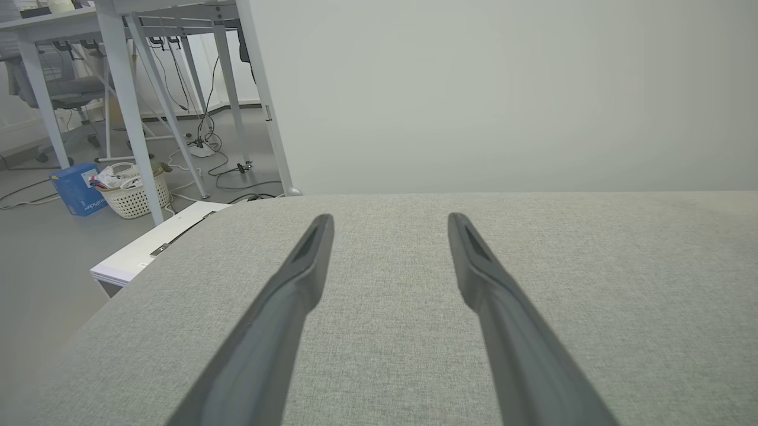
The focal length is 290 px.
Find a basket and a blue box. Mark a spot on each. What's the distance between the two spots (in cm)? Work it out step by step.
Basket: pixel (127, 200), depth: about 116.8 cm
Blue box: pixel (83, 199), depth: about 125.3 cm
Gap across the image: about 29.9 cm
Depth gap = 125.3 - 116.8 = 8.5 cm
Distance = sqrt(gap across the image^2 + depth gap^2) = sqrt(29.9^2 + 8.5^2) = 31.1 cm
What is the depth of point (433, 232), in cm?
34.6
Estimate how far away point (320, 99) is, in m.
0.630
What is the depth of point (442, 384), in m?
0.198
